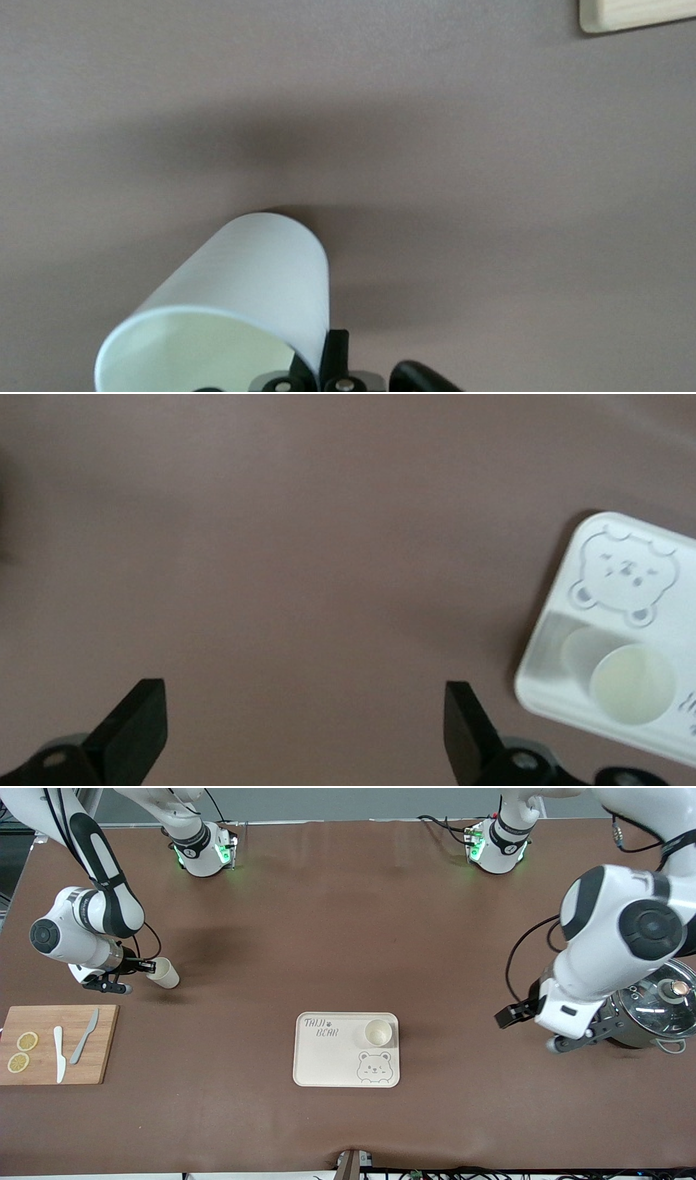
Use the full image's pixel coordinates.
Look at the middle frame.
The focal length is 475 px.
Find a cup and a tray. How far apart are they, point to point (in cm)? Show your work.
Cup: pixel (630, 683), depth ≈ 40.6 cm
Tray: pixel (673, 565), depth ≈ 48.0 cm
Gap in the image plane ≈ 13.2 cm
Depth gap = 48.0 - 40.6 = 7.4 cm
Distance = sqrt(gap in the image plane^2 + depth gap^2) = sqrt(13.2^2 + 7.4^2) = 15.1 cm
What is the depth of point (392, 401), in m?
0.474
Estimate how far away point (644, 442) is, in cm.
47.2
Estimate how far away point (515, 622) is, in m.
0.494
